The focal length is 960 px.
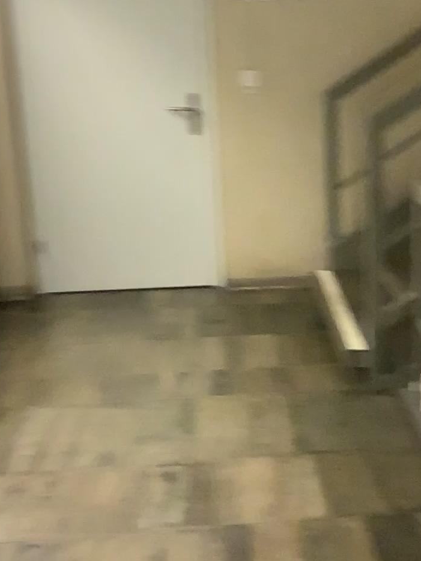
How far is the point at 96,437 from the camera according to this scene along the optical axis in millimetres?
3643

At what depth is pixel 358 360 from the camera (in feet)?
13.7

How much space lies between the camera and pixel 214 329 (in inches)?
190

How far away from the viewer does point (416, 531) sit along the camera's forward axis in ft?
9.30

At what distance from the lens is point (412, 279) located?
451cm

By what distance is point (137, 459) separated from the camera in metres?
3.44

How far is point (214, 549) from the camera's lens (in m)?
2.83
